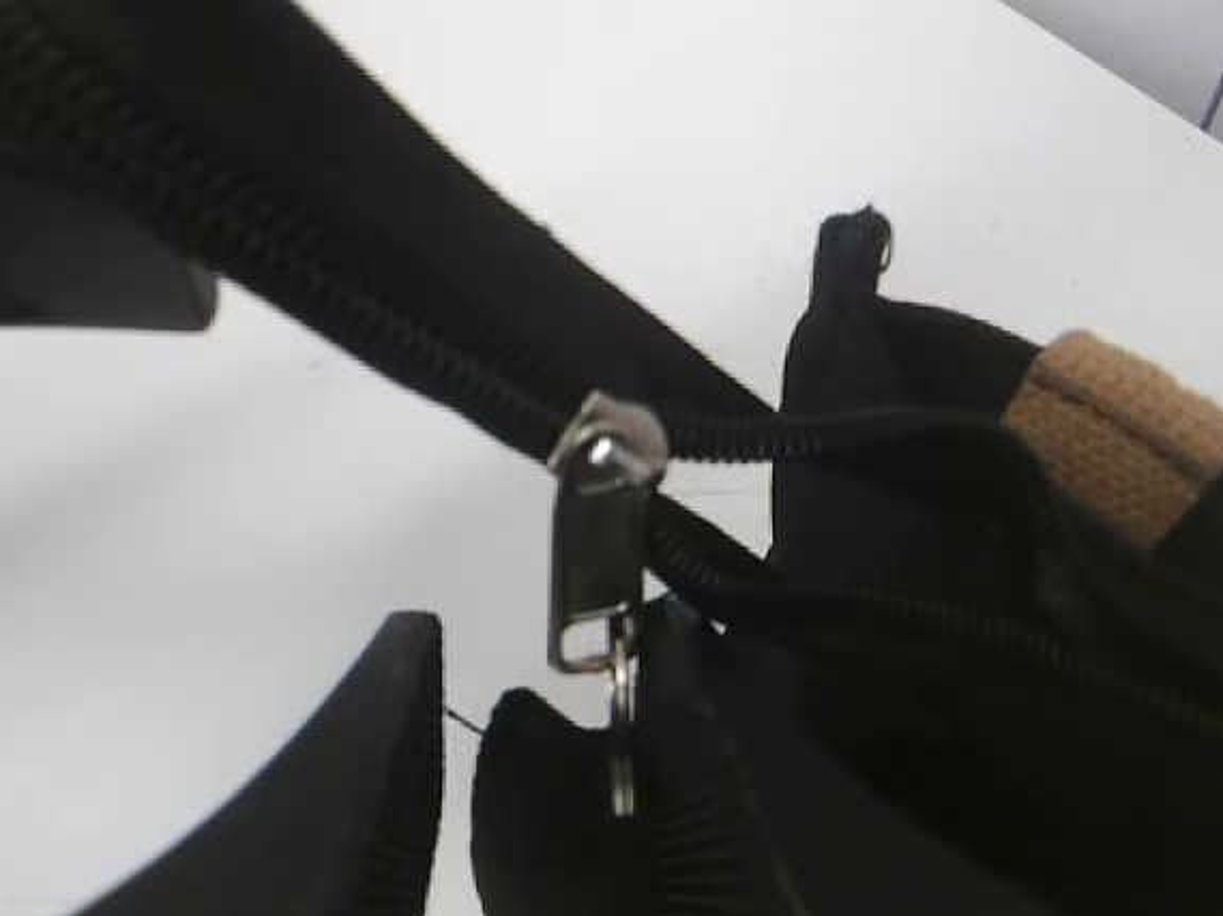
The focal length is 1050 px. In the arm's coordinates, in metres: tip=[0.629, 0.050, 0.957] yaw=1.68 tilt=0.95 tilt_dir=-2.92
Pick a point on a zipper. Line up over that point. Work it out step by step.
Zipper: pixel (601, 539)
Going straight down, the gripper lands at: (632, 887)
Offset right in the picture: about 0.009 m (measured in the arm's xy plane; from this camera angle, the point appears left of the landing spot)
Offset up in the picture: about 0.011 m
Picture right, in the arm's axes = (cos(yaw), sin(yaw)) = (cos(1.68), sin(1.68)) = (-0.109, 0.994)
Picture up, in the arm's axes = (-sin(yaw), cos(yaw)) = (-0.994, -0.109)
Move = offset right * picture right + offset up * picture up = 0.009 * (-0.109, 0.994) + 0.011 * (-0.994, -0.109) = (-0.012, 0.008) m
Target = tip + move = (0.629, 0.050) + (-0.012, 0.008) = (0.617, 0.058) m
Length of the move = sqrt((-0.012)^2 + 0.008^2) = 0.014 m
Lined up before moving (within 0.02 m)? 0.014 < 0.02, so yes
